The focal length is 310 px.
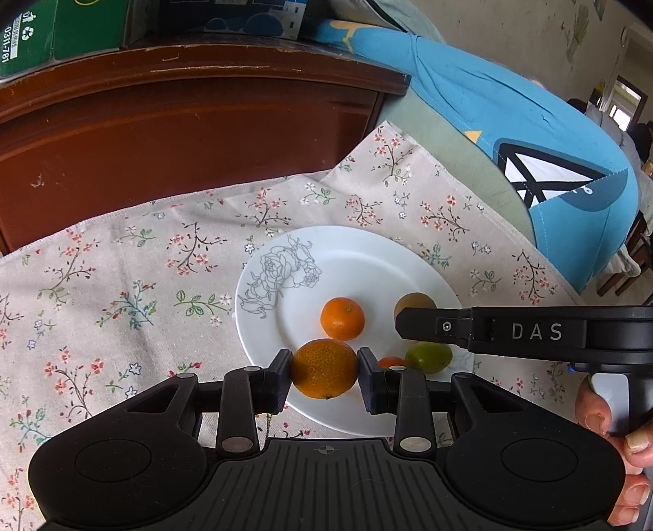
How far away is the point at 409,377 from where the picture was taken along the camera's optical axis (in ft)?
0.32

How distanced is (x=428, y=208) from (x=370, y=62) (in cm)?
18.7

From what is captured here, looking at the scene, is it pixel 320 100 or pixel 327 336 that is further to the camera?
pixel 320 100

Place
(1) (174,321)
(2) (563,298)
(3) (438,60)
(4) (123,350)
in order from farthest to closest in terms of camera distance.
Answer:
(3) (438,60) → (2) (563,298) → (1) (174,321) → (4) (123,350)

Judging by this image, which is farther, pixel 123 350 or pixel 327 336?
pixel 327 336

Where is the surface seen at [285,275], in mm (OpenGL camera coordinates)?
(-35, 6, -255)

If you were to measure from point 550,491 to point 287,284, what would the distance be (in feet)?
0.76

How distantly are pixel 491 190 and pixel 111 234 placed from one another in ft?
1.23

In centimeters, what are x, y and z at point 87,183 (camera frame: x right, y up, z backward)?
(-21.7, 8.9, -20.2)

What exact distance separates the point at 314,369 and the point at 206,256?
0.17m

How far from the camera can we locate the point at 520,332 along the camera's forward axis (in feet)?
0.31

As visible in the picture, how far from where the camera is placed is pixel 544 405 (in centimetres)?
23.5

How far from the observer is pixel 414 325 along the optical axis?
16.2 centimetres

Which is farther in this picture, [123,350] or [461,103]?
[461,103]

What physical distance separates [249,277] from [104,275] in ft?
0.43

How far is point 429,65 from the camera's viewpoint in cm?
27.4

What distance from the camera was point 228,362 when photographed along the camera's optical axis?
19.9 cm

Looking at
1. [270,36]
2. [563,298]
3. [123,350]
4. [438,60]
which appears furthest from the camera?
[270,36]

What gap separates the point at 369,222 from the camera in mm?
350

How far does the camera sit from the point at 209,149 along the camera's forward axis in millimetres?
262

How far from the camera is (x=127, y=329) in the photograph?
187 millimetres

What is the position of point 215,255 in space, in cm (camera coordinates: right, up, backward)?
(-9.8, 2.3, -25.5)

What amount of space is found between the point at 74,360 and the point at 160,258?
4.54 inches
